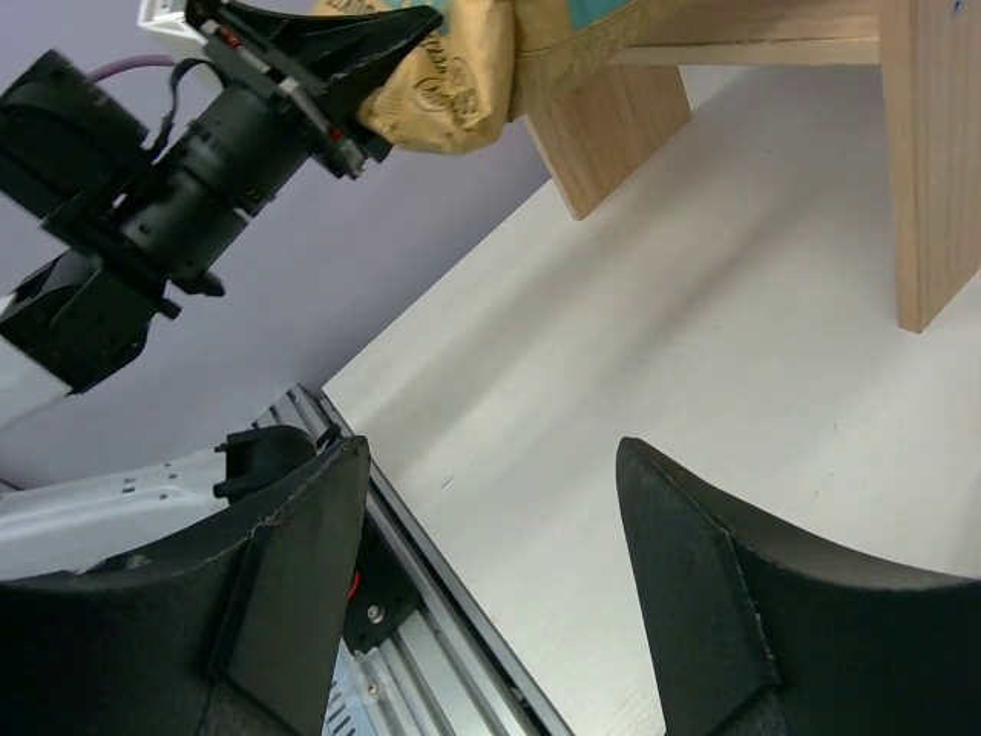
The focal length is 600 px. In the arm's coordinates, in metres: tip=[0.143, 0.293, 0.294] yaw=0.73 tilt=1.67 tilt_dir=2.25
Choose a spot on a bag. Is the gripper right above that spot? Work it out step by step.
Bag: pixel (501, 57)
Spot straight below the gripper: below the picture
Offset right in the picture ≈ 0.020 m
Offset up in the picture ≈ 0.207 m
Picture right, in the arm's axes = (cos(yaw), sin(yaw)) = (cos(0.73), sin(0.73)) = (0.745, 0.667)
Picture up, in the arm's axes = (-sin(yaw), cos(yaw)) = (-0.667, 0.745)
Move = offset right * picture right + offset up * picture up = 0.020 * (0.745, 0.667) + 0.207 * (-0.667, 0.745) = (-0.123, 0.168) m
Goal = tip + move = (0.143, 0.293) + (-0.123, 0.168) = (0.020, 0.461) m
Length of the move = sqrt((-0.123)^2 + 0.168^2) = 0.208 m
Lined up (within 0.02 m)? 0.208 >= 0.02, so no
